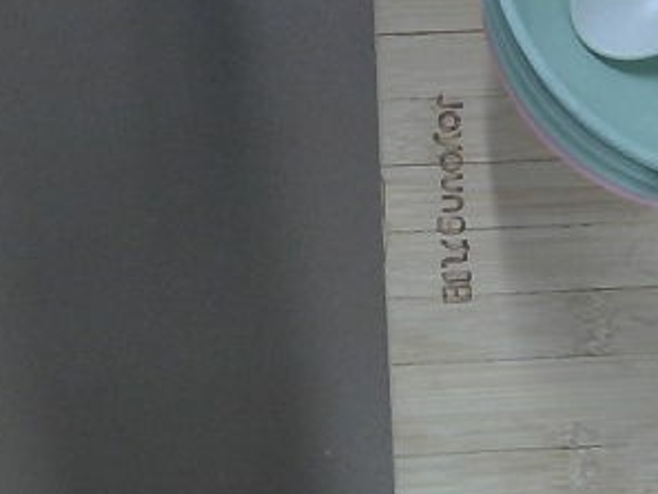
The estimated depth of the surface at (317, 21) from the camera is 35.9 cm.
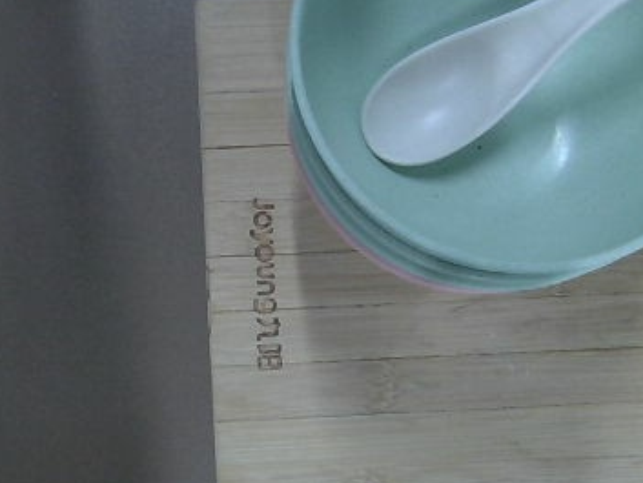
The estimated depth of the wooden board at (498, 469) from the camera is 34.8 cm.
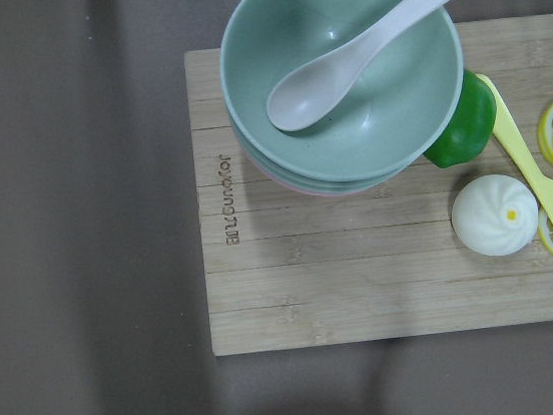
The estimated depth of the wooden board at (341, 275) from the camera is 36.3 cm.
